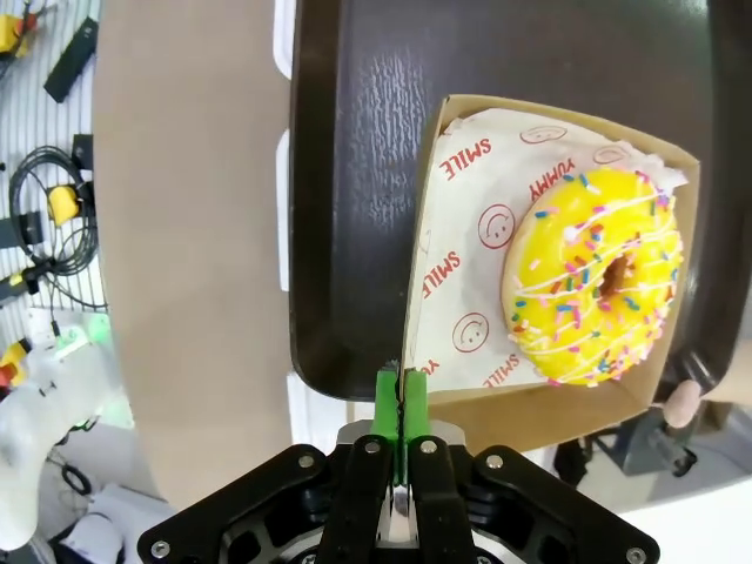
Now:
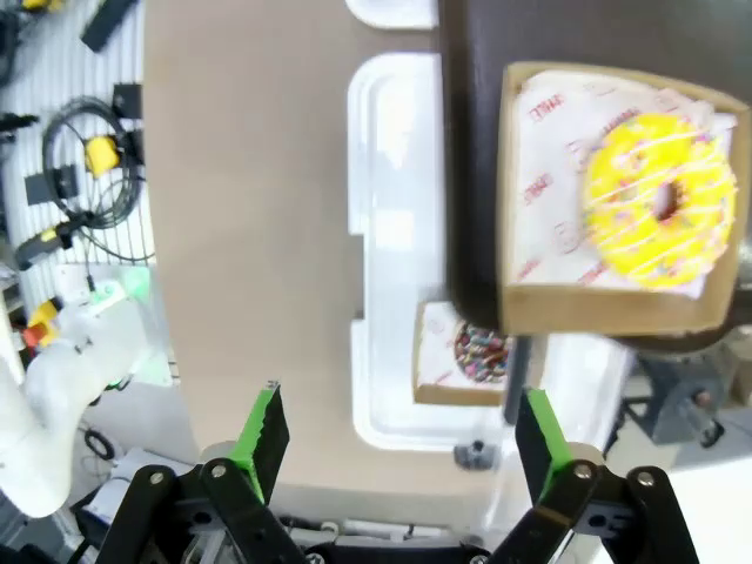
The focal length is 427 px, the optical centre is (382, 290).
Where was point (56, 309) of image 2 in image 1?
[25, 351]
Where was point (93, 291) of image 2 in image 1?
[58, 336]
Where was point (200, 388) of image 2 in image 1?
[154, 433]
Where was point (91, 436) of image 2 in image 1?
[67, 471]
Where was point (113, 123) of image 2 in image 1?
[73, 174]
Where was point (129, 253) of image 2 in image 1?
[91, 299]
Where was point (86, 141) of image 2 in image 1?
[48, 190]
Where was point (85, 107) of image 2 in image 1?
[48, 156]
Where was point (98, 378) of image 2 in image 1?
[62, 420]
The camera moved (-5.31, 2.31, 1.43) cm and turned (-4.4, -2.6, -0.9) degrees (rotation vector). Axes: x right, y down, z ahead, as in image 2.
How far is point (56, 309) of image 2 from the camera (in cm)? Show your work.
In image 1: (25, 351)
Lens distortion: too large to triangulate
Depth by eye ≈ 69.6 cm
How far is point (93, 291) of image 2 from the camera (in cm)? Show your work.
In image 1: (58, 336)
Lens distortion: too large to triangulate
Depth by eye ≈ 62.0 cm
